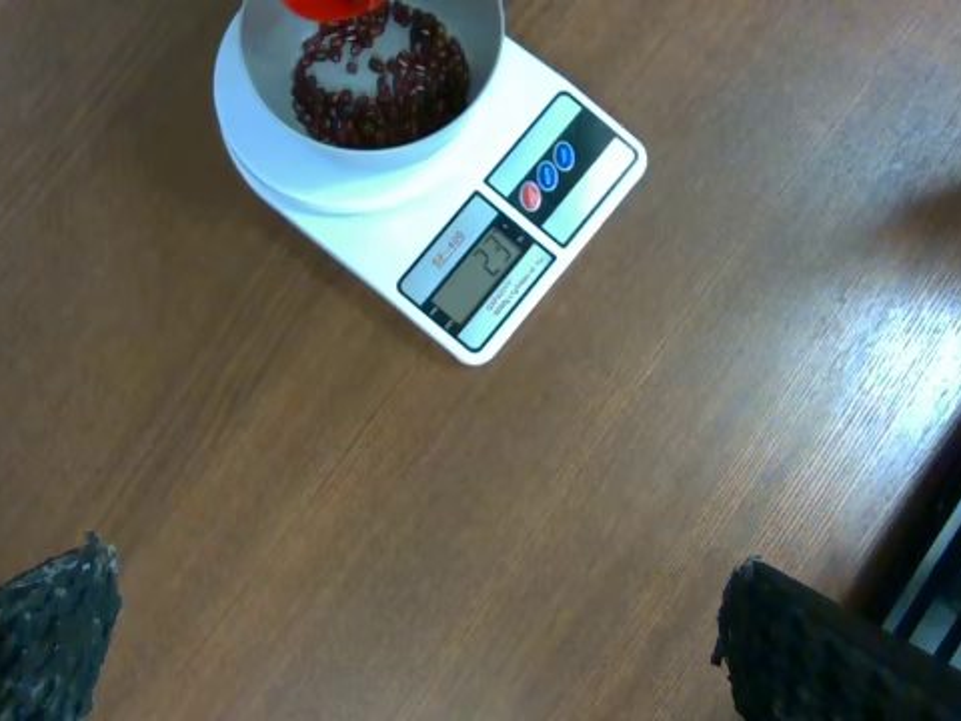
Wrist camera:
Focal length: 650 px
Prompt: Along the tool's pointing axis, how far past the tip is the display near (493, 257)?
Response: 260 mm.

Prompt: Measure the sideways offset of the display near (493, 257) from the jaws.
Response: 34 mm right.

Prompt: distance left right from fingers to the scale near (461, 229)?
Response: 17 mm right.

Prompt: remaining fingertip advance to the scale?
Response: 266 mm.

